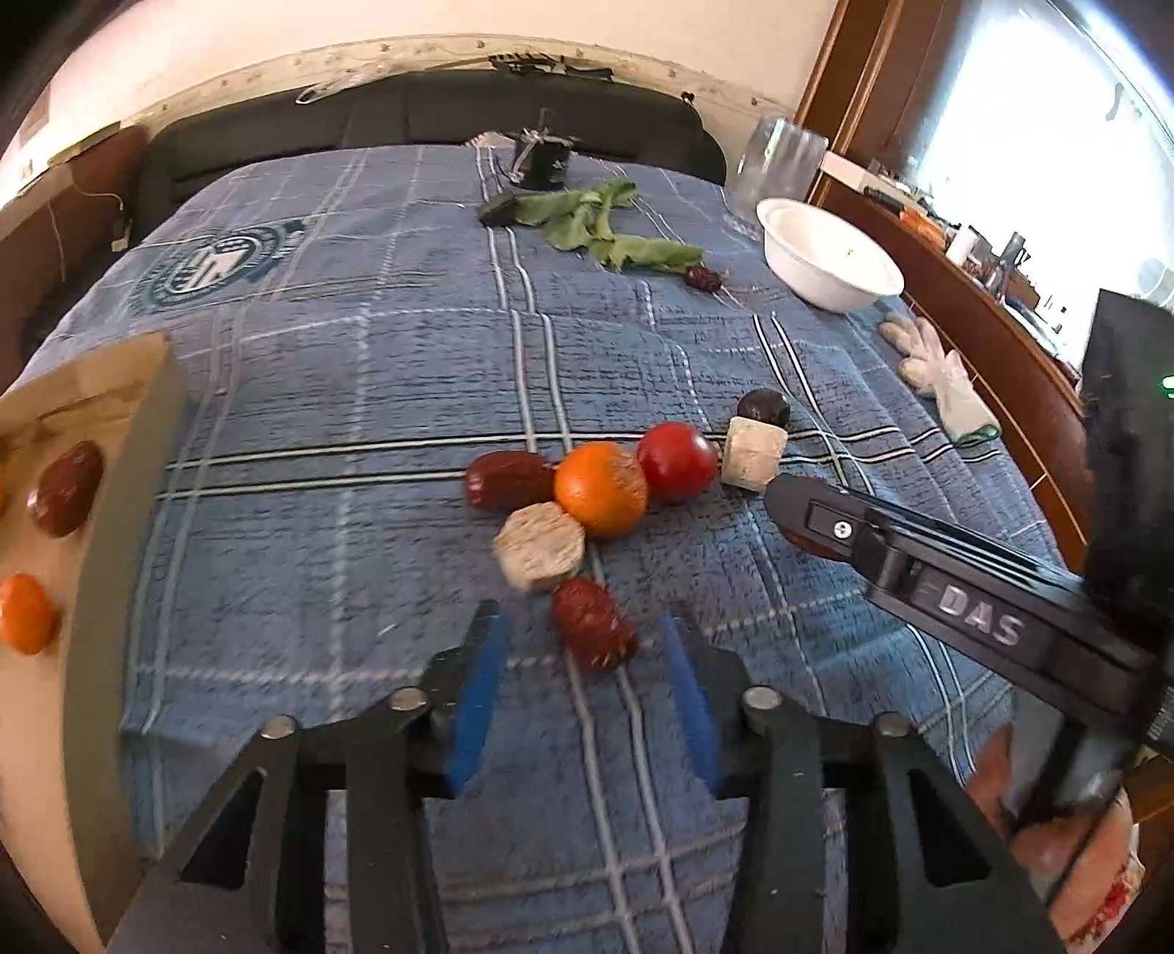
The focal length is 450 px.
What's the distance between the red tomato located at (675, 460) and the small red date located at (592, 624)?
around 2.7 inches
What width must the gripper clear to close on the small red date located at (592, 624)?
around 0.7 inches
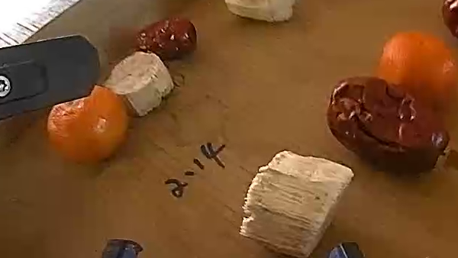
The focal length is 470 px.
What's the distance between the pale chunk located at (296, 203) and the free orange located at (88, 126)?
around 3.5 inches
What width must the gripper clear to close on the pale chunk located at (296, 203)?
around 1.0 inches
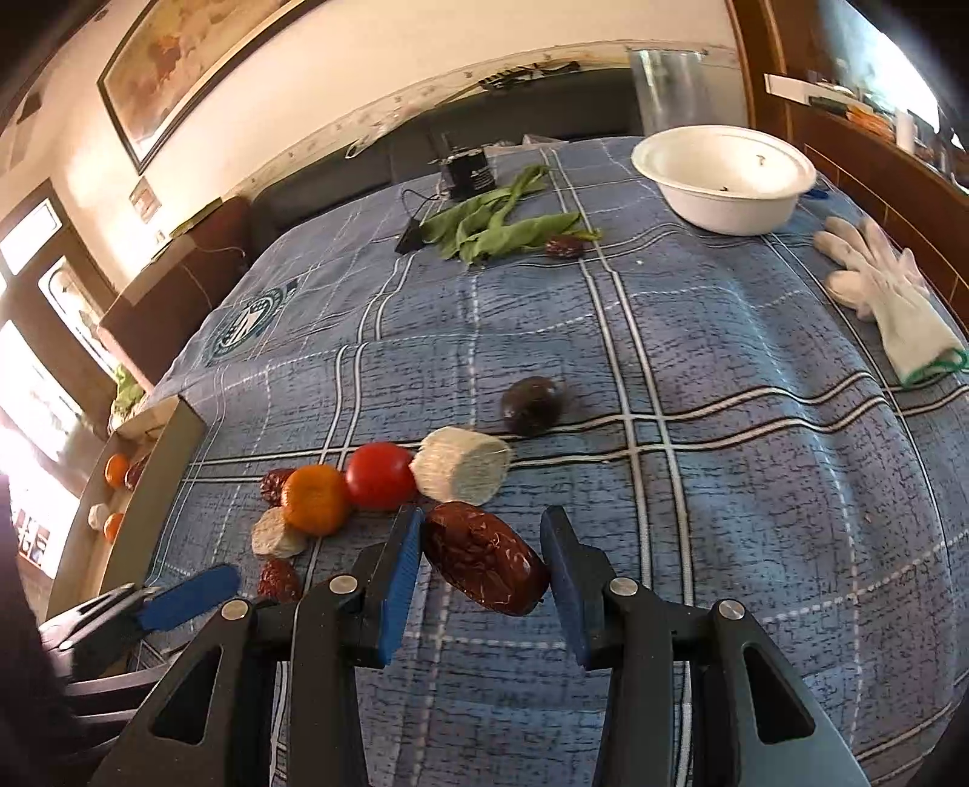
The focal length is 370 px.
What's the distance between the white bowl located at (723, 176) and the large red date located at (484, 565)?
around 13.6 inches
What width must the gripper clear to close on the dark round fruit located at (531, 396)?
around 1.1 inches
